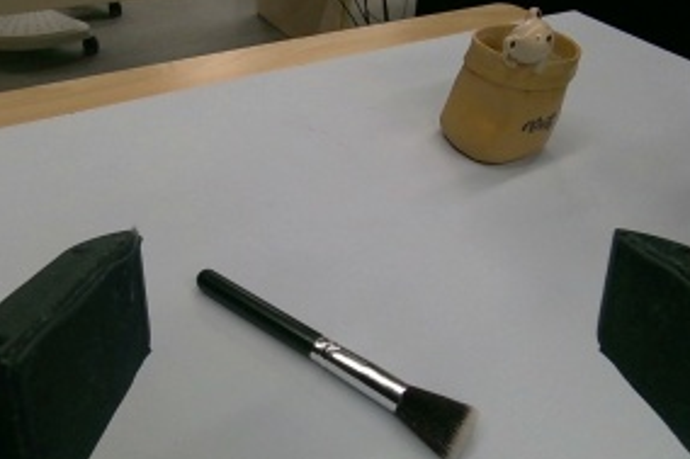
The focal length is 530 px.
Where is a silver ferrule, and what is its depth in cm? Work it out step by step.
Position in the image: (346, 363)
Endpoints: (314, 343), (400, 399)
Apparent span = √((400 - 314)² + (399 - 343)²) = 103 px
True span ≈ 4.5 cm
Distance from the camera = focal length · true span / apparent span = 530 · 4.5 / 103 = 23.2 cm
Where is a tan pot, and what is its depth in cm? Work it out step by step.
Position in the image: (501, 108)
Endpoints: (460, 73), (559, 113)
Apparent span = √((559 - 460)² + (113 - 73)²) = 107 px
True span ≈ 7.5 cm
Distance from the camera = focal length · true span / apparent span = 530 · 7.5 / 107 = 37.1 cm
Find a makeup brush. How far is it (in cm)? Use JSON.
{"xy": [438, 416], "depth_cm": 21.7}
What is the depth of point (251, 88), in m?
0.445
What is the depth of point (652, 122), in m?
0.451
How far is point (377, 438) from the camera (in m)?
0.221
